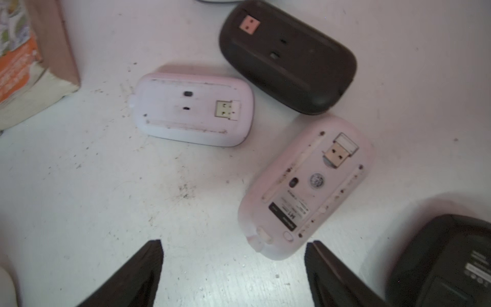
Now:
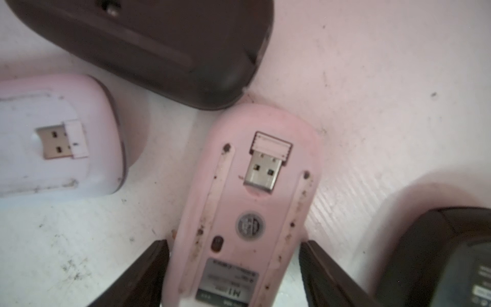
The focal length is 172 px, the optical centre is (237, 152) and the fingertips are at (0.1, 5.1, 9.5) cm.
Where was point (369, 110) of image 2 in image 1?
[406, 140]
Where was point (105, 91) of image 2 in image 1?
[252, 91]
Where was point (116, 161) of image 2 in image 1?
[247, 127]
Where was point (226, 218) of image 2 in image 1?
[305, 170]
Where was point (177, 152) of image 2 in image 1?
[272, 135]
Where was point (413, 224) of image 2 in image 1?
[429, 222]
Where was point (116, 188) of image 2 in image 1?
[239, 143]
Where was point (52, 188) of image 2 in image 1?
[212, 132]
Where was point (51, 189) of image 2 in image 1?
[212, 132]
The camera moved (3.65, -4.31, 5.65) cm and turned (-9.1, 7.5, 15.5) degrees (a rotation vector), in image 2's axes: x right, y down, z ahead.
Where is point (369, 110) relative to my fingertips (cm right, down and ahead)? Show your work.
Same point in image 1: (406, 140)
Lens distortion: small
With the camera's turn undone = (406, 140) rotated by (9.1, -7.5, -15.5) degrees = (361, 76)
Shift in y = 76 − 110 = -34 px
Pixels from centre = 76 − 152 = -76 px
Depth = (focal length × move down − pixels from centre × move ahead) / shift = (172 × (-4.31) − (-76) × 5.65) / (-34) = (-741.32 − (-429.4)) / (-34) = -311.92 / (-34) = 9.2 cm
Right of the camera ≈ 7.1 cm
Down from the camera ≈ -2.1 cm
From the fingertips = (right, down, depth) − fingertips = (7.1, -2.1, 9.2) − (0.1, 5.1, 9.5) = (7.0, -7.2, -0.3) cm
Between the fingers? no
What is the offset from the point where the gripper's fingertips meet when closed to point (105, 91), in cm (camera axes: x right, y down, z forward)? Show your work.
Same point in image 1: (252, 91)
Lens distortion: small
With the camera's turn undone = (252, 91) rotated by (9.1, -7.5, -15.5) degrees = (208, 59)
Shift in x = 208 − 105 = 103 px
Pixels from centre = 208 − 237 = -29 px
Depth = (focal length × move right − pixels from centre × move ahead) / shift = (172 × 3.65 − (-29) × 5.65) / 103 = (627.8 − (-163.85)) / 103 = 791.65 / 103 = 7.7 cm
Right of the camera ≈ -5.9 cm
Down from the camera ≈ -2.5 cm
From the fingertips = (right, down, depth) − fingertips = (-5.9, -2.5, 7.7) − (0.1, 5.1, 9.5) = (-6.0, -7.6, -1.8) cm
Between the fingers? no
